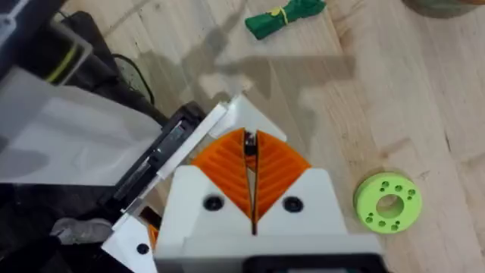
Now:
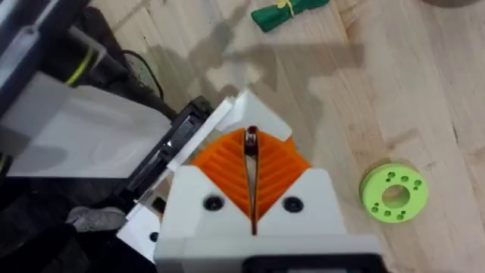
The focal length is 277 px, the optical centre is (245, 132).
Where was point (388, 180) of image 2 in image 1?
[382, 190]
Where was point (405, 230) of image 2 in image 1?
[400, 240]
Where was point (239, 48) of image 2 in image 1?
[232, 55]
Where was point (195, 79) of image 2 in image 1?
[188, 86]
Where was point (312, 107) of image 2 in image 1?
[306, 115]
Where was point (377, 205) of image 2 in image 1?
[371, 215]
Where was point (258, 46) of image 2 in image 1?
[251, 53]
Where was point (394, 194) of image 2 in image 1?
[388, 204]
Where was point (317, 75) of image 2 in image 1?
[311, 83]
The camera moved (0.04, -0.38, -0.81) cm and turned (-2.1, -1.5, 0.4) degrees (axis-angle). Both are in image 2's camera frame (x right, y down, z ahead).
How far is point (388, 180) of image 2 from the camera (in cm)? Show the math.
Same point in image 1: (382, 190)
Lens distortion: small
Corrected for the turn = (382, 190) rotated by (2.1, 1.5, -0.4) degrees = (391, 179)
Parallax in x = 391 - 388 = 3 px, too small to triangulate
Depth ≈ 47.6 cm
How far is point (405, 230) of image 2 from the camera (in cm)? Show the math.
Same point in image 1: (400, 240)
Lens distortion: small
Corrected for the turn = (400, 240) rotated by (2.1, 1.5, -0.4) degrees = (408, 229)
Parallax in x = 408 - 405 = 3 px, too small to triangulate
Depth ≈ 53.2 cm
